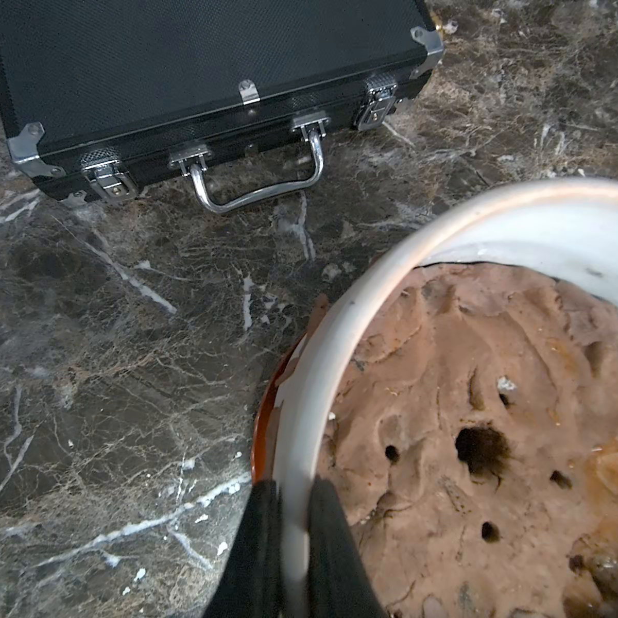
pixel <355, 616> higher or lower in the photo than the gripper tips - Lower.
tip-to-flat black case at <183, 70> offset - Left: 2.8 in, up: 4.4 in and forward: 7.9 in.
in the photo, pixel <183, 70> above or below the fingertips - Above.
